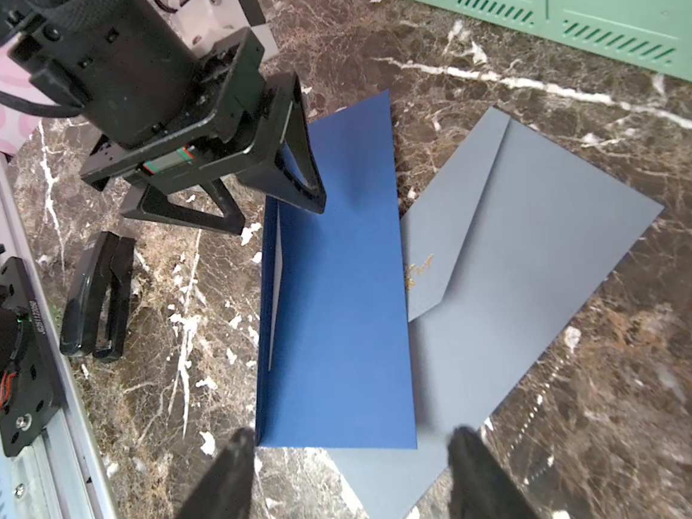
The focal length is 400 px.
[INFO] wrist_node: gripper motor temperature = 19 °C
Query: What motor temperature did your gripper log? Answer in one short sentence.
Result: My gripper motor temperature was logged as 19 °C.
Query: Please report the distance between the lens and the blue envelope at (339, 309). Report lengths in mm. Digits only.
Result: 267
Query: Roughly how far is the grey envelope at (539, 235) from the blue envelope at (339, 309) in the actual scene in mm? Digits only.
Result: 128
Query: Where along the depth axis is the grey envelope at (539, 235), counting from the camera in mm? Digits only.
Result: 227
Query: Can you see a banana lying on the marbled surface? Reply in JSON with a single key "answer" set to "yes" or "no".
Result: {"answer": "no"}
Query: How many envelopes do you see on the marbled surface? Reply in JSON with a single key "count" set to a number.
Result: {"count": 2}
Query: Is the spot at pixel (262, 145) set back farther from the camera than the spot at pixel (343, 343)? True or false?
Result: false
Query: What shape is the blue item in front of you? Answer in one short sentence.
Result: The blue item is a long rectangle.
